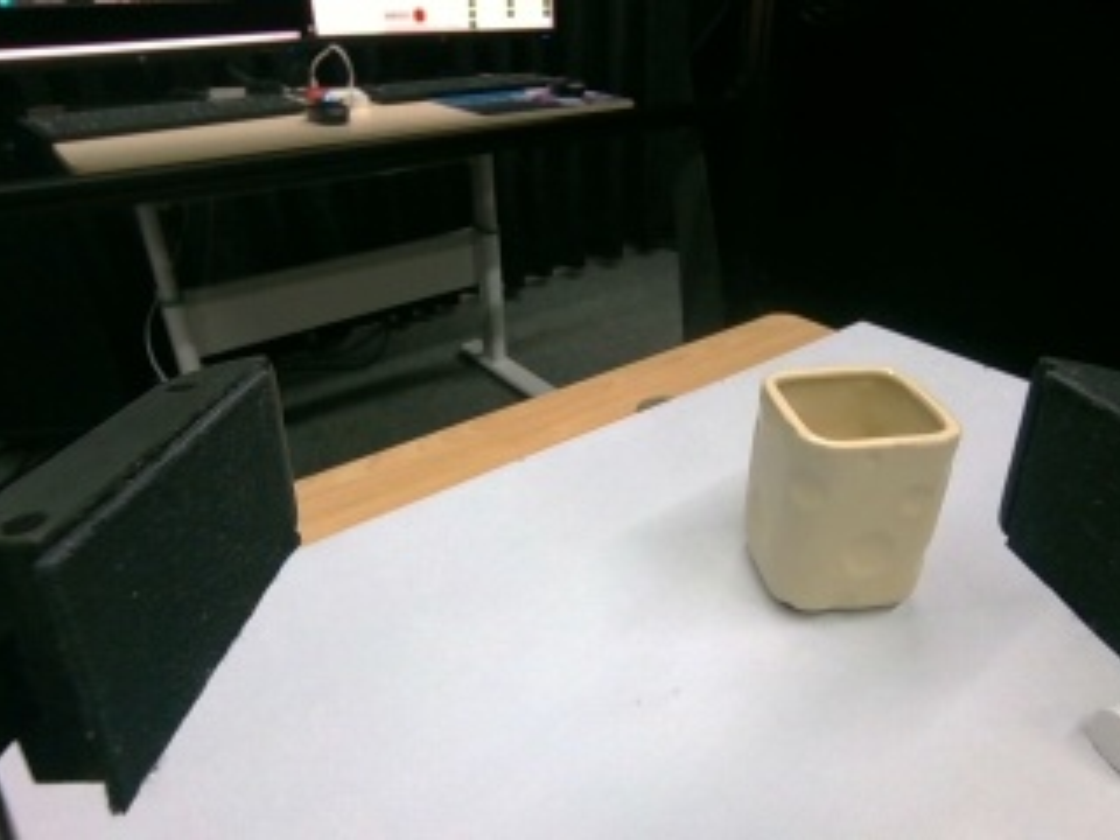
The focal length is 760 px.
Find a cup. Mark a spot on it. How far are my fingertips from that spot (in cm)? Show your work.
Where the fingertips would meet: pixel (628, 387), depth ~ 10.8 cm
Cup: pixel (848, 537), depth ~ 37.1 cm
Forward = object depth - fingertip depth = 37.1 - 10.8 = 26.3 cm
Right of the fingertips ~ 11.9 cm
Down from the fingertips ~ 6.1 cm
Distance = sqrt(forward**2 + right**2 + down**2) = sqrt(26.3**2 + 11.9**2 + 6.1**2) = 29.5 cm
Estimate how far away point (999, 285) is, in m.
1.138
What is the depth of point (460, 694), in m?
0.361
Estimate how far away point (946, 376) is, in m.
0.643
